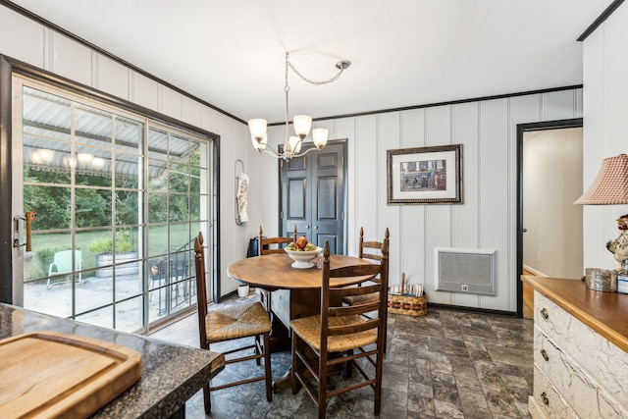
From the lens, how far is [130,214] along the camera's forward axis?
2.60m

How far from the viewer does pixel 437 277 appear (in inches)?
134

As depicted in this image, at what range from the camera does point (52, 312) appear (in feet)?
6.70

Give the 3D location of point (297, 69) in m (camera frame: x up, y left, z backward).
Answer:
(1.31, 0.15, -2.59)

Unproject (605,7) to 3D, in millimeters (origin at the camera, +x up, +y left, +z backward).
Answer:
(1303, -1882, -1791)

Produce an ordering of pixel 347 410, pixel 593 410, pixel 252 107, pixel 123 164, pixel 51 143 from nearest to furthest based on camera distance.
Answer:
pixel 593 410 → pixel 347 410 → pixel 51 143 → pixel 123 164 → pixel 252 107

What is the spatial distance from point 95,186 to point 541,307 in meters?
3.27

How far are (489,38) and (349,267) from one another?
2.06m

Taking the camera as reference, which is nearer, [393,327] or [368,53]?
[368,53]

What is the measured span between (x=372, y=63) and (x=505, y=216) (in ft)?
7.45

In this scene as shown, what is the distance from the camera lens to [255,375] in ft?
6.76

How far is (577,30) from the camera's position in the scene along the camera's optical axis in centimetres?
203

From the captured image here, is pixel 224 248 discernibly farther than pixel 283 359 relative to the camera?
Yes

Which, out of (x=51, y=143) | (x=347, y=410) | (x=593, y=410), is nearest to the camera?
(x=593, y=410)

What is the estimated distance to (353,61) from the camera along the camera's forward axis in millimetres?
2447

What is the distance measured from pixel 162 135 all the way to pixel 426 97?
2.98 metres

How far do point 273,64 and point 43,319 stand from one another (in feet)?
7.72

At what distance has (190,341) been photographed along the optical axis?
8.34 ft

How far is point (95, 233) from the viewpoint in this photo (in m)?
2.31

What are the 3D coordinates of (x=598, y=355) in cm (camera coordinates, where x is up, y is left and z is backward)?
(-57, -112, -109)

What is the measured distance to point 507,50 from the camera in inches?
89.6

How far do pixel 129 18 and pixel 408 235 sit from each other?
11.1ft

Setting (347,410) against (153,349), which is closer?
(153,349)
